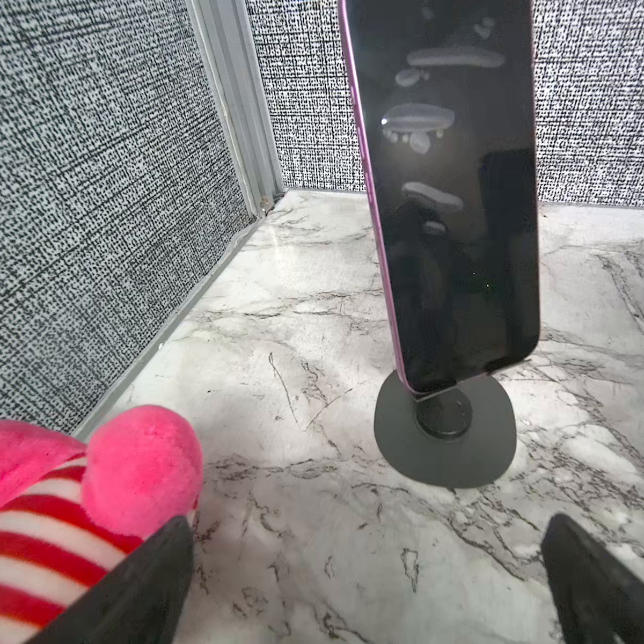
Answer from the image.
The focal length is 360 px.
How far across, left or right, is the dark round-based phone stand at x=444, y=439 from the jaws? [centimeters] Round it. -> For the dark round-based phone stand at x=444, y=439: 5 centimeters right.
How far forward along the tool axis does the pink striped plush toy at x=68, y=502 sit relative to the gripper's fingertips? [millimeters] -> Roughly 29 millimeters.
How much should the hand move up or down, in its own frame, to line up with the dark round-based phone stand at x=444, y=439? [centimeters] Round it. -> For the arm to point straight at the dark round-based phone stand at x=444, y=439, its up/down shift in the end effector's frame is 6 centimeters down.
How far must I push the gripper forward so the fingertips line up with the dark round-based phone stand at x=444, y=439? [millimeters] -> 96 millimeters or so.
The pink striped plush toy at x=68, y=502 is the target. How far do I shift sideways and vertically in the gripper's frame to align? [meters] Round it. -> In the tool frame, pointing the fingers straight at the pink striped plush toy at x=68, y=502 calls for a shift of 0.10 meters left and 0.02 meters down.
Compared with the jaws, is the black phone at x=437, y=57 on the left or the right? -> Pretty sure it's right.
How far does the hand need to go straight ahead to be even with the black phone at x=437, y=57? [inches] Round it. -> Around 4 inches forward.
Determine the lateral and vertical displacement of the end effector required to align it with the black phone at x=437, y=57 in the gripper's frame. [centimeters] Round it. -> The sideways and vertical offset from the gripper's axis to the black phone at x=437, y=57 is 3 centimeters right and 11 centimeters up.
